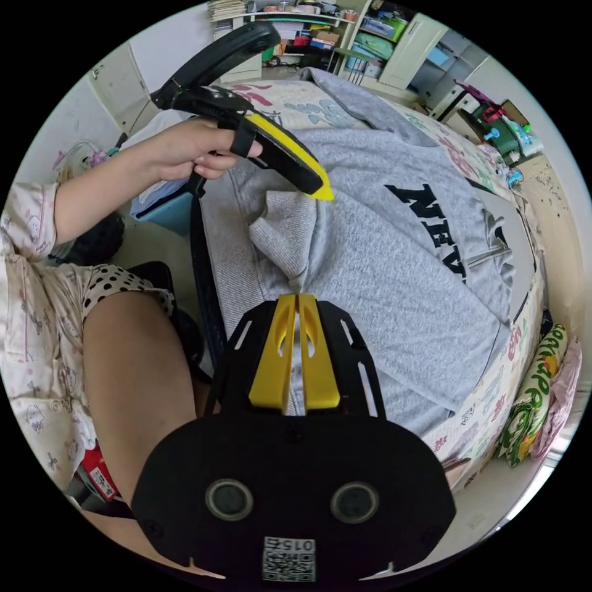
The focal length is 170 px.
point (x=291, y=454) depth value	4 centimeters
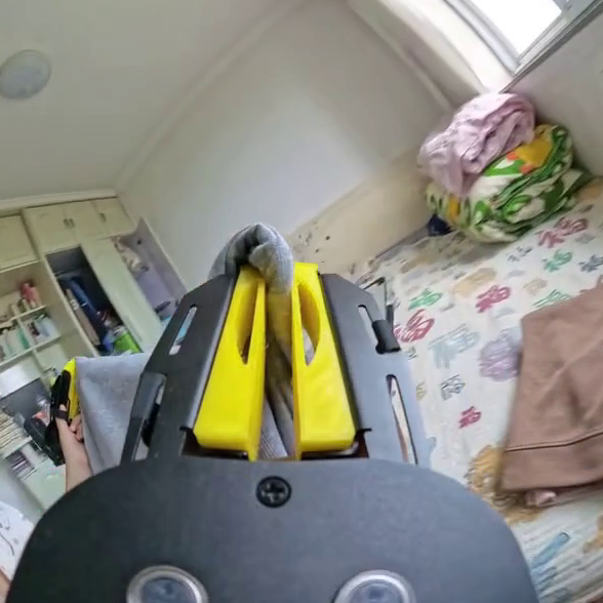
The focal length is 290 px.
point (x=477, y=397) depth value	64 centimeters
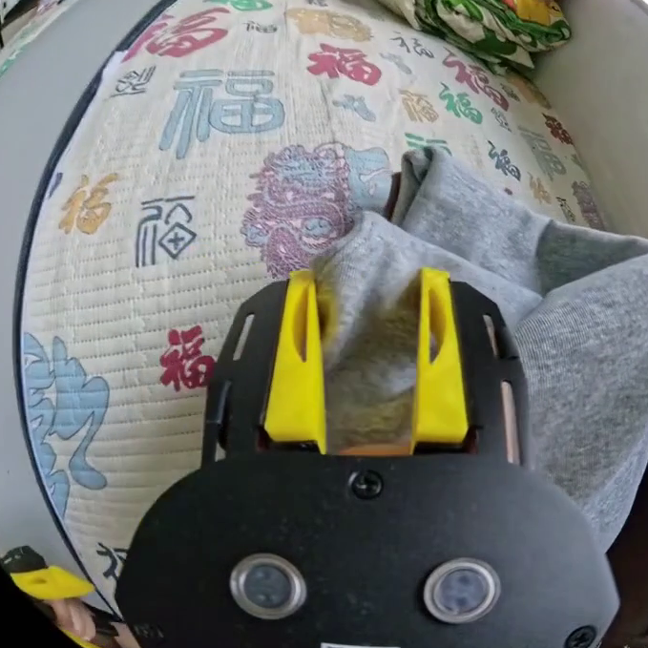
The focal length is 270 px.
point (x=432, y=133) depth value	37 centimeters
